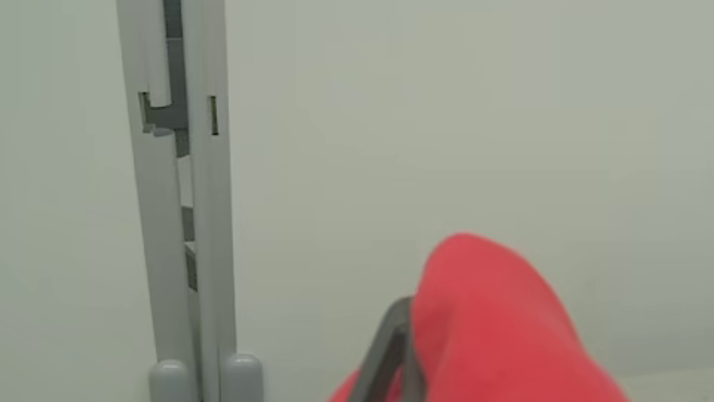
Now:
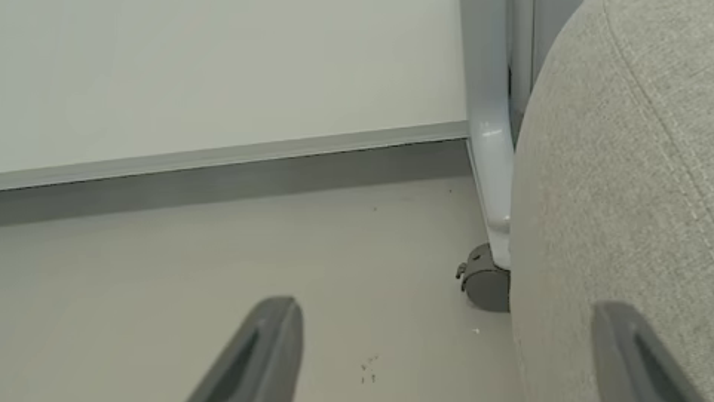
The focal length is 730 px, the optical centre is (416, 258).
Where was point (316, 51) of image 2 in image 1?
out of view
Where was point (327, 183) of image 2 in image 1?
out of view
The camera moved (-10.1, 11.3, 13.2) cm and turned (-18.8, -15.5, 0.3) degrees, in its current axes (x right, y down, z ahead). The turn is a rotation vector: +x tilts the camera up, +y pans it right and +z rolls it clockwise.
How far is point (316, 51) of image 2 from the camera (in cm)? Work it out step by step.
Same point in image 1: out of view, so can't triangulate
Depth by eye ≈ 67.3 cm
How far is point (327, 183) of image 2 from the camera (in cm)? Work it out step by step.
Same point in image 1: out of view, so can't triangulate
Depth by eye ≈ 80.1 cm
